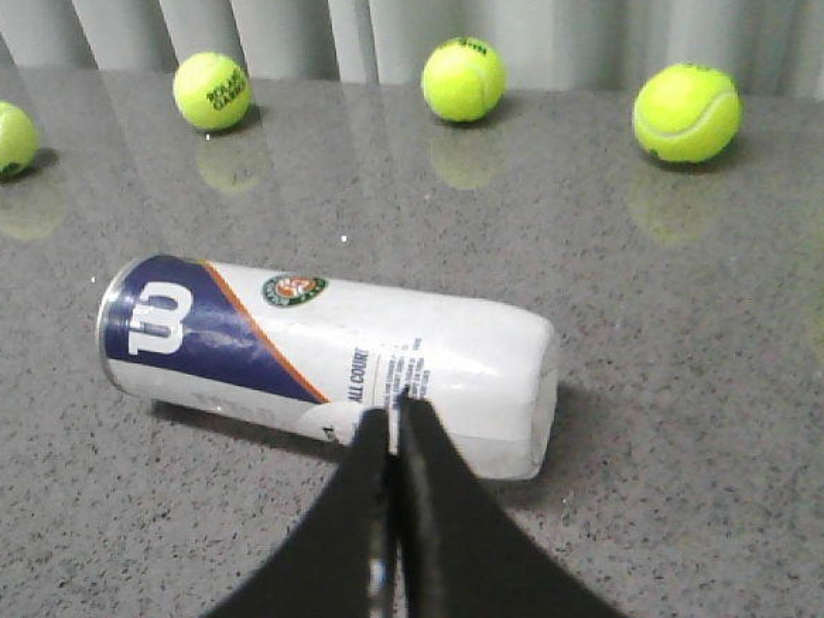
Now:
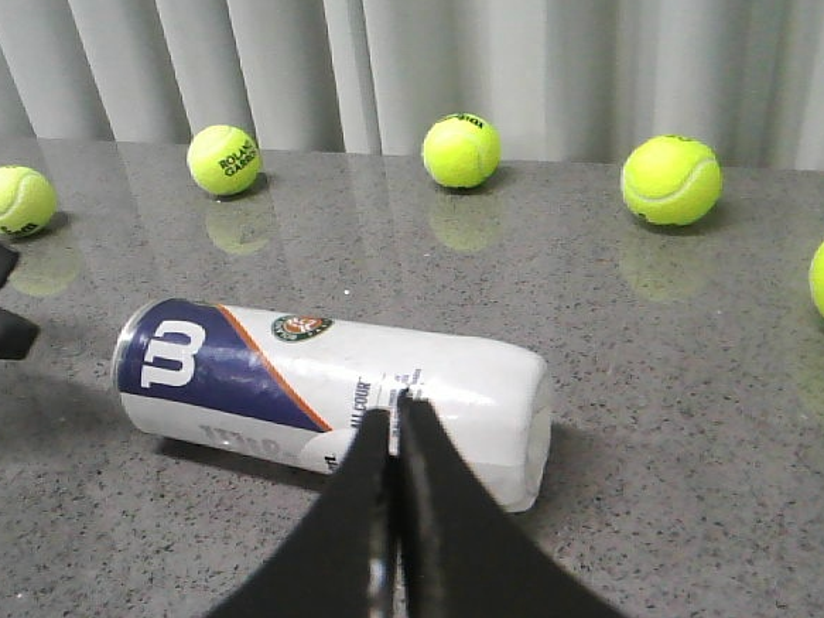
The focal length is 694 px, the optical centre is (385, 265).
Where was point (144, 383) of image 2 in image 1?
[132, 350]
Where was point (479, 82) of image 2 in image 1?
[483, 4]
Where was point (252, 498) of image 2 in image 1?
[249, 462]
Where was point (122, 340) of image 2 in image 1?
[107, 300]
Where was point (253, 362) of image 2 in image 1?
[244, 329]
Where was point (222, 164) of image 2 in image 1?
[210, 97]
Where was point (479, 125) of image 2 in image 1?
[483, 51]
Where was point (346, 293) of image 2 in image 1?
[344, 239]
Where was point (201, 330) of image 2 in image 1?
[188, 293]
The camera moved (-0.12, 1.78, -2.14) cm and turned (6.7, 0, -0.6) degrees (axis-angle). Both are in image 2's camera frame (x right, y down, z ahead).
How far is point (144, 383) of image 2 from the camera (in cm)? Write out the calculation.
Match in image 1: (132, 350)
Lens distortion: small
Corrected for the turn = (132, 350) rotated by (-6.7, 0, 0.6) degrees = (125, 431)
Parallax in y = 431 - 383 = 48 px
Pixels from centre = 431 - 265 = 166 px
Depth = (focal length · move down - pixels from centre · move ahead) / parallax = (694 · 1.78 - 166 · (-2.14)) / 48 = (1235.32 - (-355.24)) / 48 = 1590.56 / 48 = 33.1 cm
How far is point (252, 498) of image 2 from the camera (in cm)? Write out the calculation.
Match in image 1: (249, 462)
Lens distortion: small
Corrected for the turn = (249, 462) rotated by (-6.7, 0, 0.6) degrees = (241, 552)
Parallax in y = 552 - 498 = 54 px
Pixels from centre = 552 - 265 = 287 px
Depth = (focal length · move down - pixels from centre · move ahead) / parallax = (694 · 1.78 - 287 · (-2.14)) / 54 = (1235.32 - (-614.18)) / 54 = 1849.5 / 54 = 34.2 cm
